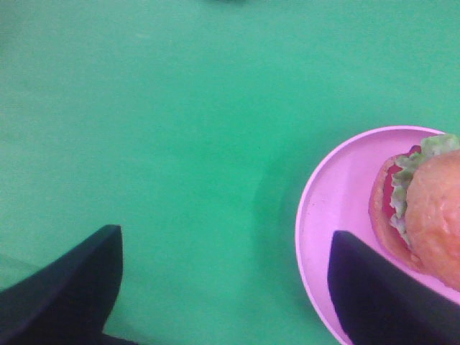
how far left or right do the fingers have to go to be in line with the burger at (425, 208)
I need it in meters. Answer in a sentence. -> I need to move sideways to line up with the burger at (425, 208), and the move is 0.13 meters to the right.
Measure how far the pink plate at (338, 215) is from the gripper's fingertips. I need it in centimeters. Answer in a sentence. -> The pink plate at (338, 215) is located 21 centimeters from the end effector's fingertips.
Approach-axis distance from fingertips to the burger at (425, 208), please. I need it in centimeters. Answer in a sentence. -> To be level with the burger at (425, 208), the gripper must still advance 11 centimeters.
